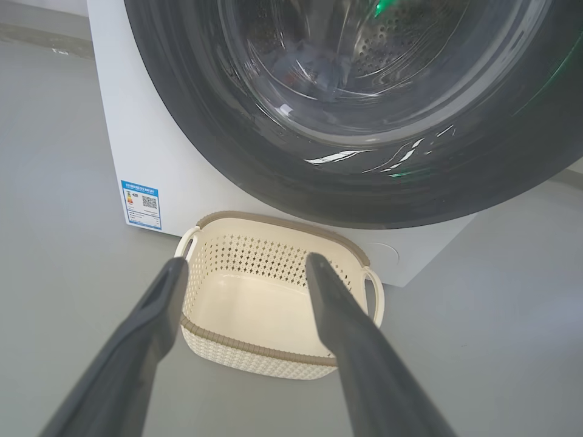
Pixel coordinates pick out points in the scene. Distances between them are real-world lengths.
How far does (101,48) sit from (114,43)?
2.0 centimetres

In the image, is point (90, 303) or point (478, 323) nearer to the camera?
point (90, 303)

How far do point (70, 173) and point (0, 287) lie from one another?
28.5cm

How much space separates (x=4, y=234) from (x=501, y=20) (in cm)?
76.6

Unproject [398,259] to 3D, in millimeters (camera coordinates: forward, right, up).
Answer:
(549, 187, -73)

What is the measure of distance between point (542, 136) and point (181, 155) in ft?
1.396

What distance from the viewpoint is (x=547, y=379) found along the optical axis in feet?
1.869

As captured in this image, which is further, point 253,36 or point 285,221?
point 285,221

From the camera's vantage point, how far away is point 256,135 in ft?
1.193

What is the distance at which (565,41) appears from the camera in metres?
0.268

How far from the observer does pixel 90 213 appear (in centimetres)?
53.9

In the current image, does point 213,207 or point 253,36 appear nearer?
point 253,36

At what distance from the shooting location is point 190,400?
15.16 inches

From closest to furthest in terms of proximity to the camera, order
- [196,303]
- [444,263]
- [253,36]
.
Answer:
[253,36] < [196,303] < [444,263]

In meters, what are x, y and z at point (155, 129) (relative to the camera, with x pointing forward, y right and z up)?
(0.383, -0.189, 0.124)

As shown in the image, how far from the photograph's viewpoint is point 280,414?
40.7 cm

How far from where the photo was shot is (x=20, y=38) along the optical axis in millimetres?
762

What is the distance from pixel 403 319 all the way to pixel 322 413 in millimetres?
243

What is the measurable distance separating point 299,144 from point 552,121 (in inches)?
10.11

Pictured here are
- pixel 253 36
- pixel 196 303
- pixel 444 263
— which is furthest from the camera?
pixel 444 263

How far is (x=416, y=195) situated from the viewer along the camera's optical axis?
382 mm

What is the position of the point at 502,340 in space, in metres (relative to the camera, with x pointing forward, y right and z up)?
(0.608, 0.407, -0.236)

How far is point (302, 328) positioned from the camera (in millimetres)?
510
